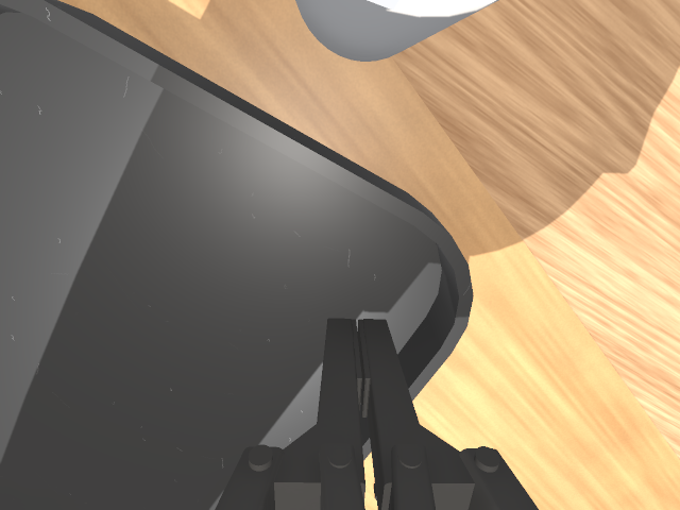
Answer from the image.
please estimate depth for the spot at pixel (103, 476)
approx. 16.8 cm
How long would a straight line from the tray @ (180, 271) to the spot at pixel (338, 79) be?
approx. 8.1 cm
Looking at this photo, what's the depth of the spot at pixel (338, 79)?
approx. 11.0 cm
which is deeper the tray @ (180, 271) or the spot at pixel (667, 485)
the spot at pixel (667, 485)
